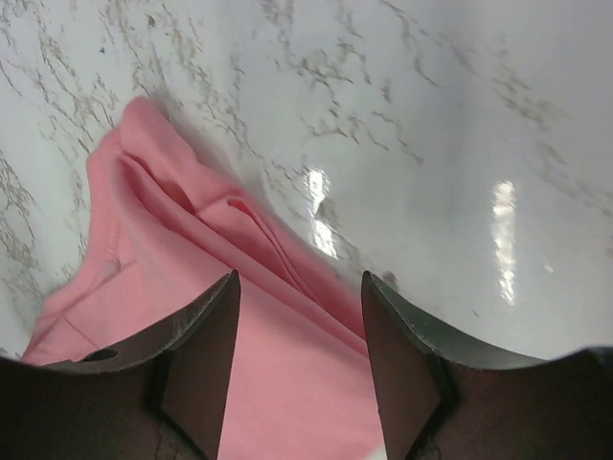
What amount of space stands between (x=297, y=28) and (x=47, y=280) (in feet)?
0.845

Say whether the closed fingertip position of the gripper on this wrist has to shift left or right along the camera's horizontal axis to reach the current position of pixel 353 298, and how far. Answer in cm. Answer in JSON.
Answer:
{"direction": "right", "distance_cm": 2.8}

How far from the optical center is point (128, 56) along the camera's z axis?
20.0 centimetres

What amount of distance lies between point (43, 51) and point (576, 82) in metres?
0.272

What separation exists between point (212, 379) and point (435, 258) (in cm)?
11.7

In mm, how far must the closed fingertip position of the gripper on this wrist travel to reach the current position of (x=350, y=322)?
59

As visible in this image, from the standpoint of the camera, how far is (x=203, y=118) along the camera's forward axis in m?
0.196

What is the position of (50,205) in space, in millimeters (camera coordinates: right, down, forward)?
(-175, -17, 255)

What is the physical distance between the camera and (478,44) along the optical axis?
0.146 m

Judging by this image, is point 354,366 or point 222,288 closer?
point 222,288

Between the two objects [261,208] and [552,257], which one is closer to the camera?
[552,257]

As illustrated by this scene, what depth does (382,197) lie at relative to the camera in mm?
177

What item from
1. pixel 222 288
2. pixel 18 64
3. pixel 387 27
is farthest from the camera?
pixel 18 64

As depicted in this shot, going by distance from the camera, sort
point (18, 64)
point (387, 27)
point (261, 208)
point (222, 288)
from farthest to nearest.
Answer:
point (18, 64)
point (261, 208)
point (387, 27)
point (222, 288)

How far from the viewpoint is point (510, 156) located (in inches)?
6.04

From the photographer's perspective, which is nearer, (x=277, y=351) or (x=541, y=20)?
(x=541, y=20)

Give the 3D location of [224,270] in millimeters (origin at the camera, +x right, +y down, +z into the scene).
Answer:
(-40, 20, 185)

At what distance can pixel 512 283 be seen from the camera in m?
0.168

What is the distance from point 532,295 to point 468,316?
0.029 metres

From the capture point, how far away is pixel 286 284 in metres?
0.189

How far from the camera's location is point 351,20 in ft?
0.520

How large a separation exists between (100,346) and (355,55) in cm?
25.3

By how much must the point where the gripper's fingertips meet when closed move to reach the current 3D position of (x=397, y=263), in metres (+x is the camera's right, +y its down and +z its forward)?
(0.048, -0.005, 0.035)

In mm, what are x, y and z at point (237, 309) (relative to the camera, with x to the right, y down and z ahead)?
(-26, 30, 143)

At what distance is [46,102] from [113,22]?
0.073 m

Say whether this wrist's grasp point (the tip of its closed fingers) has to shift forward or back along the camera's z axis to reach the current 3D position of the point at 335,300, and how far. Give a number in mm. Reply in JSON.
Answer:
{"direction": "forward", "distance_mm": 48}

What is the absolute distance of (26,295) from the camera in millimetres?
296
